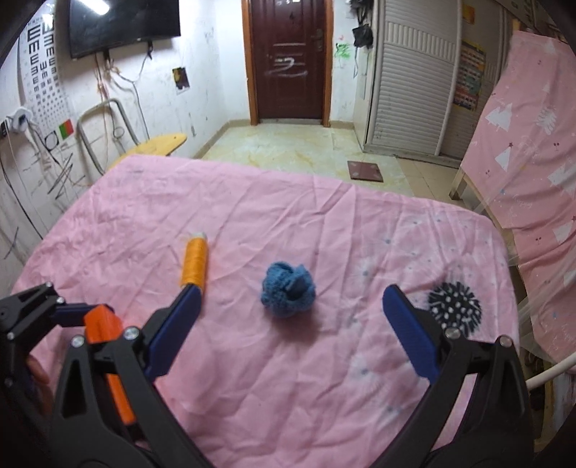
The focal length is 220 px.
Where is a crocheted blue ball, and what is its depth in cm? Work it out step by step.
Pixel: (288, 289)
Endpoints: (261, 288), (315, 293)
Apparent size = sqrt((315 - 261)^2 + (293 - 288)^2) = 54 px
Actual size ≈ 3.1 cm
Distance from the camera = focal length * actual size / apparent size = 220 * 3.1 / 54 = 12.6 cm
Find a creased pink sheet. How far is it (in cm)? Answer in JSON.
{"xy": [288, 215], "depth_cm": 19.4}
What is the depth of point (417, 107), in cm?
146.3
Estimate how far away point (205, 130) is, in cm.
188.6
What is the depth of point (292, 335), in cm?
12.4
